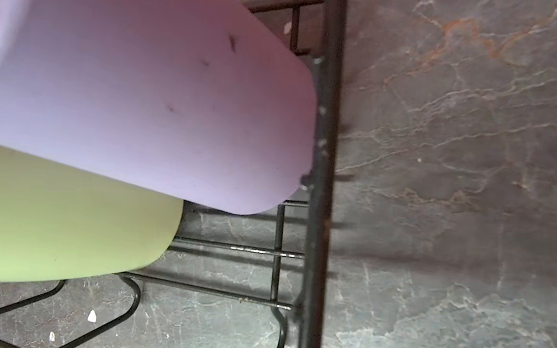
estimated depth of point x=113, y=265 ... 7 inches
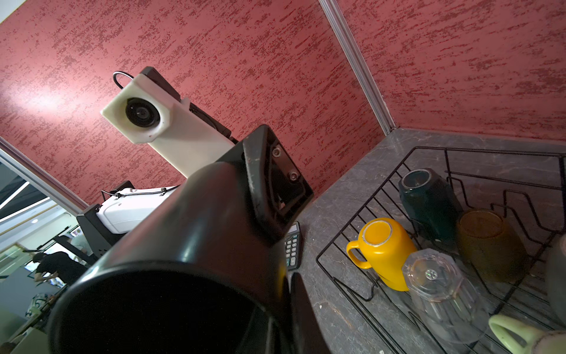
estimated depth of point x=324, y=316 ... 17 inches
